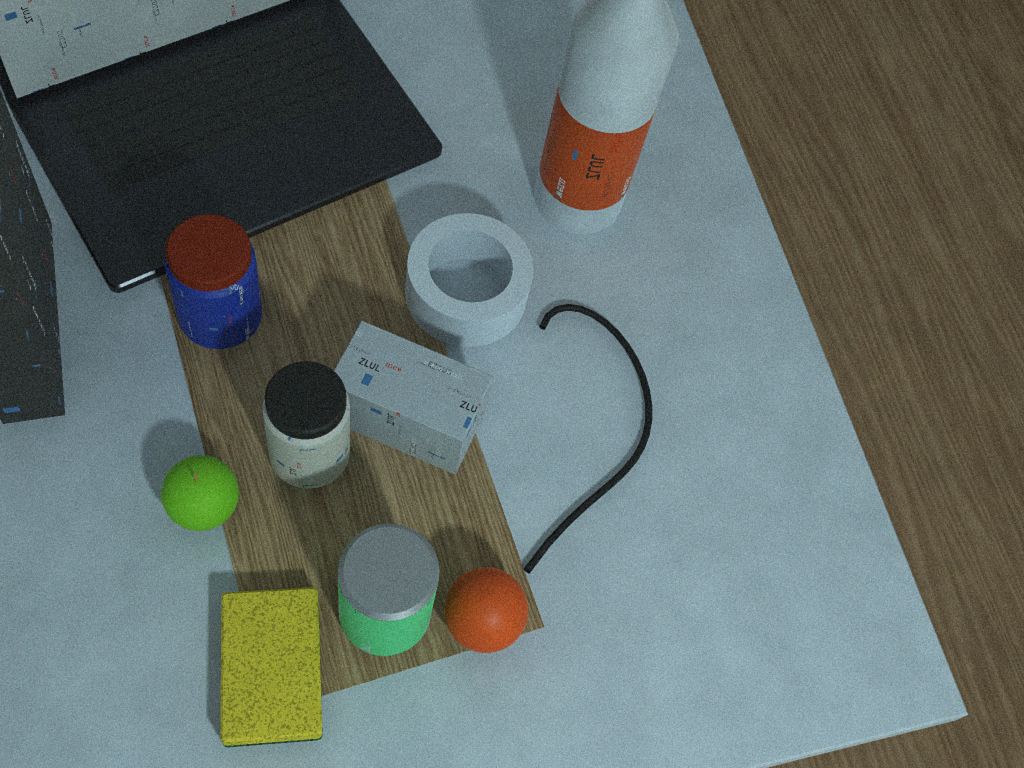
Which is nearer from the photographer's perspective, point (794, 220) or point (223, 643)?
point (223, 643)

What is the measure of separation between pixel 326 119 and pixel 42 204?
27.9 cm

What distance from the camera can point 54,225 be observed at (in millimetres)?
1102

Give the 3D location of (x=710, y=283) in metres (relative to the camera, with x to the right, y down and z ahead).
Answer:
(0.191, -0.097, 1.160)

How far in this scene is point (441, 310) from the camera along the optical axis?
3.455 feet

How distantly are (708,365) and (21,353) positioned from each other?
0.592m

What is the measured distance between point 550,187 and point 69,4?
0.467 metres

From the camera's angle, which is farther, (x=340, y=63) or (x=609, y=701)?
(x=340, y=63)

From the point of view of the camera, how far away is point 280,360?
3.497ft

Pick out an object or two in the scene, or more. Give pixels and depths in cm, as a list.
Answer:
- laptop [200,115]: 116.2 cm
- jar [213,281]: 96.6 cm

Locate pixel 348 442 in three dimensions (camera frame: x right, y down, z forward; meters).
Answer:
(-0.135, 0.048, 0.992)

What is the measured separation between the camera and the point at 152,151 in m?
1.135

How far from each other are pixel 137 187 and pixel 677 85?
559 mm

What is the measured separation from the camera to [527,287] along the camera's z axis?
1075 mm

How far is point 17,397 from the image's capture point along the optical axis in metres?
0.975

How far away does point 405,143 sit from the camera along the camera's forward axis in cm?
117.7

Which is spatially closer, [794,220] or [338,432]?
[338,432]

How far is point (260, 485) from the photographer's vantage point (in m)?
1.011
